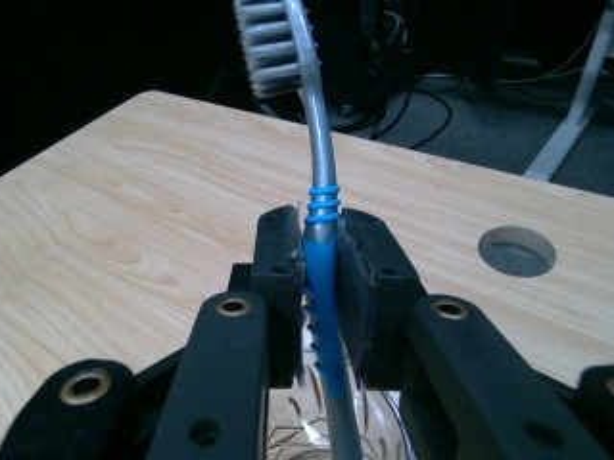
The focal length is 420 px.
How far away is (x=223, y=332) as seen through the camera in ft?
0.214

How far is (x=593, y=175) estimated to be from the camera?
1293 mm

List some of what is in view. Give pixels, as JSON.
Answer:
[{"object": "blue toothbrush", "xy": [313, 206]}]

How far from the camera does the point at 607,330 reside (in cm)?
25.3

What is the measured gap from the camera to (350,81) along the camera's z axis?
155.4 centimetres

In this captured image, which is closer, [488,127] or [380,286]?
[380,286]

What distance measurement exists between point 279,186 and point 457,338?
34.2 centimetres

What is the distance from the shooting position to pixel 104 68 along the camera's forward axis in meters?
0.945

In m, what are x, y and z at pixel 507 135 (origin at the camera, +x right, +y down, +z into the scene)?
(0.701, -0.334, 1.501)

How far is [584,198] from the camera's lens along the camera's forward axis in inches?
13.05

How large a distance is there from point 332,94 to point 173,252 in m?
1.379

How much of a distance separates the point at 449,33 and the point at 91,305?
180.3cm

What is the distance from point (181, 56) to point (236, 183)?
0.906 metres

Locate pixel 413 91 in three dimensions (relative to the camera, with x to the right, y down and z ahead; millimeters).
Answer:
(455, -600, 1823)

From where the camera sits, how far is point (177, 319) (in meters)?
0.302

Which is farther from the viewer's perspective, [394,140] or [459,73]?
[459,73]

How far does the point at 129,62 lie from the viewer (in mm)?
1000

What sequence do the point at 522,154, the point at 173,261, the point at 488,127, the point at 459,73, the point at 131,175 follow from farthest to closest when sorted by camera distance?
the point at 459,73, the point at 488,127, the point at 522,154, the point at 131,175, the point at 173,261
